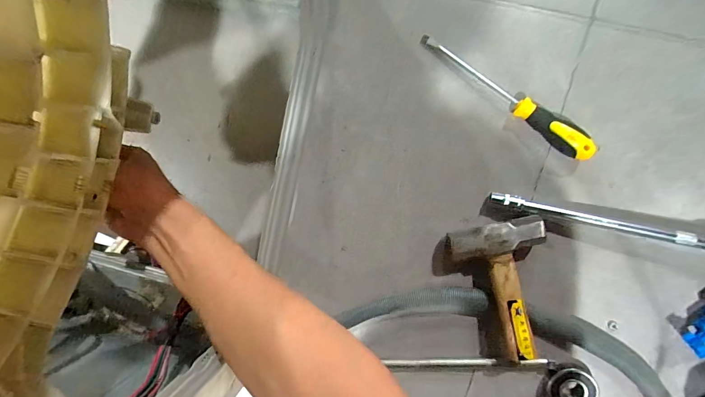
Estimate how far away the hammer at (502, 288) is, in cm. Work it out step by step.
Edge pixels: (511, 219), (511, 362)
True size across the line of sight ≈ 18.0 cm
Size in the image = 362 − 219 = 143 px
Focal length ≈ 350 px
Distance = focal length × true size ÷ size in the image = 350 × 18.0 ÷ 143 = 44.1 cm
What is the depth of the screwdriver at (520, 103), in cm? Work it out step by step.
Edge pixels: (420, 40), (593, 156)
True size across the line of sight ≈ 26.0 cm
Size in the image = √((593 − 420)² + (156 − 40)²) = 208 px
Distance = focal length × true size ÷ size in the image = 350 × 26.0 ÷ 208 = 43.8 cm
